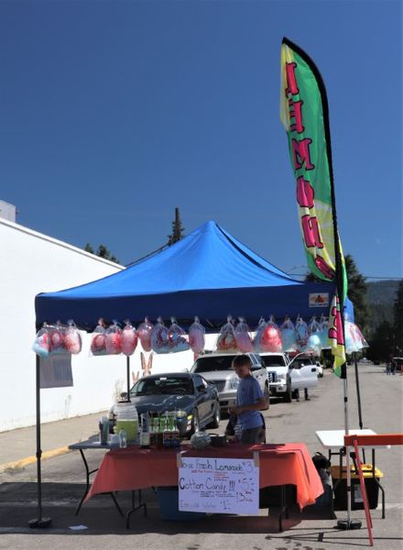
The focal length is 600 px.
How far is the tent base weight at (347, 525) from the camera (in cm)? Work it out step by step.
Opposite edges: (336, 525), (361, 525)
Physical size ≈ 25.6 cm
Apparent size = 361 - 336 = 25 px
Distance from the camera = focal length × physical size / apparent size = 600 × 25.6 / 25 = 614.4 cm
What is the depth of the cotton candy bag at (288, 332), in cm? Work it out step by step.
Opposite edges: (285, 318), (290, 351)
Physical size ≈ 37.0 cm
Apparent size = √((290 - 285)² + (351 - 318)²) = 33 px
Distance from the camera = focal length × physical size / apparent size = 600 × 37.0 / 33 = 672.7 cm
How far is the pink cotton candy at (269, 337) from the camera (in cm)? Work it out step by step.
Opposite edges: (271, 323), (271, 352)
Physical size ≈ 32.1 cm
Apparent size = 352 - 323 = 29 px
Distance from the camera = focal length × physical size / apparent size = 600 × 32.1 / 29 = 664.1 cm
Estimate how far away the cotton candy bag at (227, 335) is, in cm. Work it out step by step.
Opposite edges: (229, 315), (231, 351)
Physical size ≈ 40.8 cm
Apparent size = √((231 - 229)² + (351 - 315)²) = 36 px
Distance from the camera = focal length × physical size / apparent size = 600 × 40.8 / 36 = 680.0 cm
